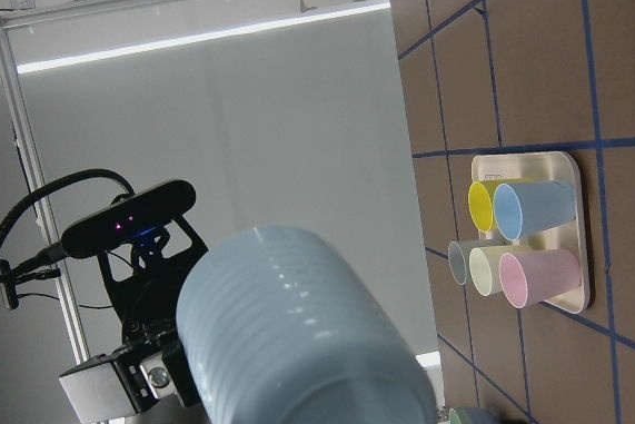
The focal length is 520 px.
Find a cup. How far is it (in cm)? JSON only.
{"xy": [539, 275], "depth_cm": 67.5}
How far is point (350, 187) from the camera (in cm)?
231.4
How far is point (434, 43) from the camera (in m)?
1.034
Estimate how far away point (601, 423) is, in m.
0.714
